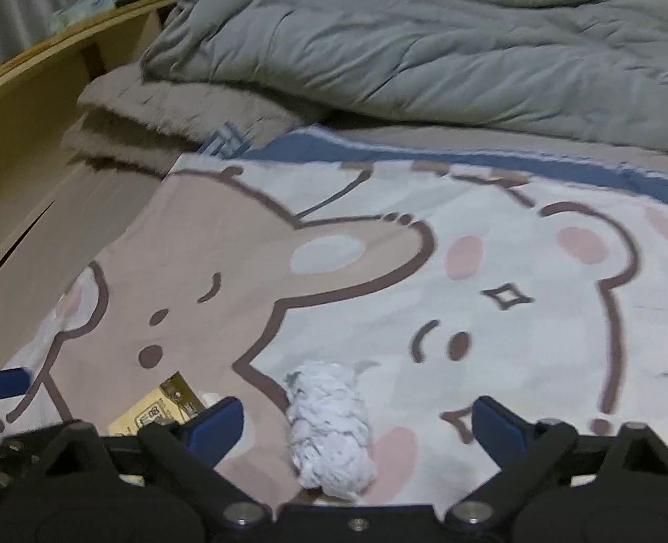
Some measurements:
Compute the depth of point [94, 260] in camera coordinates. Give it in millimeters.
368 millimeters
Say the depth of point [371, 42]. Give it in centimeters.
48.5 centimeters
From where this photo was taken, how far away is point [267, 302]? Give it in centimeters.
31.2 centimeters
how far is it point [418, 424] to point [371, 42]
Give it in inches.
19.6 inches
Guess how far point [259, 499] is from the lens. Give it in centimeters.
19.4 centimeters
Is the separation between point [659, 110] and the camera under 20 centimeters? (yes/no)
no
